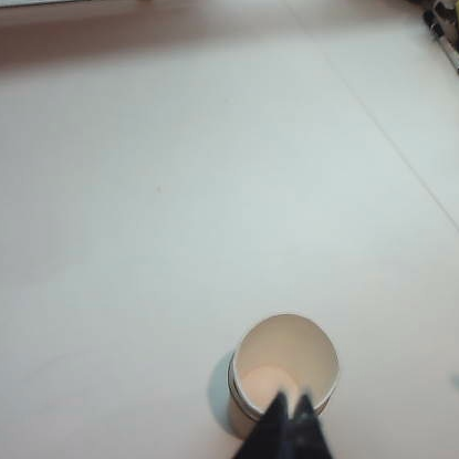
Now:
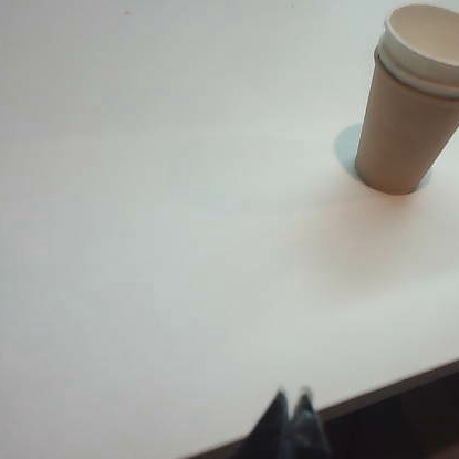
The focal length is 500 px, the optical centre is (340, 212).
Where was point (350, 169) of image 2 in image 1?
[222, 422]
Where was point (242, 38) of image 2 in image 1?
[107, 258]
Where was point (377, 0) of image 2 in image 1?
[247, 150]
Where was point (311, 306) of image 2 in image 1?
out of view
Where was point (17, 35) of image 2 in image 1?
out of view
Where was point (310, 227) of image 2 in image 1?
out of view
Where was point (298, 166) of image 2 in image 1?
[172, 433]
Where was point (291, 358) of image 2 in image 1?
out of view
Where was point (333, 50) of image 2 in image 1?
[203, 245]
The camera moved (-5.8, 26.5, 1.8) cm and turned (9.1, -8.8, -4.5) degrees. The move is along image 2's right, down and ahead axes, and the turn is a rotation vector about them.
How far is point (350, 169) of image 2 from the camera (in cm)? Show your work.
Match in image 1: (222, 422)
Lens distortion: small
With the camera's turn undone = (222, 422) rotated by (-9.1, 8.8, 4.5) degrees = (275, 508)
Disparity in y = 508 - 169 = 339 px
Pixels from centre = 508 - 212 = 296 px
Depth = (focal length × move down - pixels from centre × move ahead) / disparity = (500 × 26.5 - 296 × 1.8) / 339 = (13250 - 532.8) / 339 = 12717.2 / 339 = 37.5 cm
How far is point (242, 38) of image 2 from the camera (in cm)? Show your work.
Match in image 1: (107, 258)
Lens distortion: small
With the camera's turn undone = (107, 258) rotated by (-9.1, 8.8, 4.5) degrees = (185, 320)
Disparity in y = 320 - 38 = 282 px
Pixels from centre = 320 - 212 = 108 px
Depth = (focal length × move down - pixels from centre × move ahead) / disparity = (500 × 26.5 - 108 × 1.8) / 282 = (13250 - 194.4) / 282 = 13055.6 / 282 = 46.3 cm
